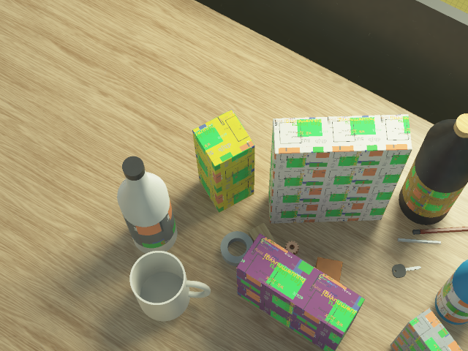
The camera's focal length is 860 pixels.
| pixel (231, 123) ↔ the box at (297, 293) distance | 0.27 m. |
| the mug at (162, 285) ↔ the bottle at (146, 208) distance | 0.21 m. |
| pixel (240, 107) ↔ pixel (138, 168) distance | 0.41 m. |
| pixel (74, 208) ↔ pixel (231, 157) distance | 0.34 m. |
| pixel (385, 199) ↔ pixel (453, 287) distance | 0.18 m. |
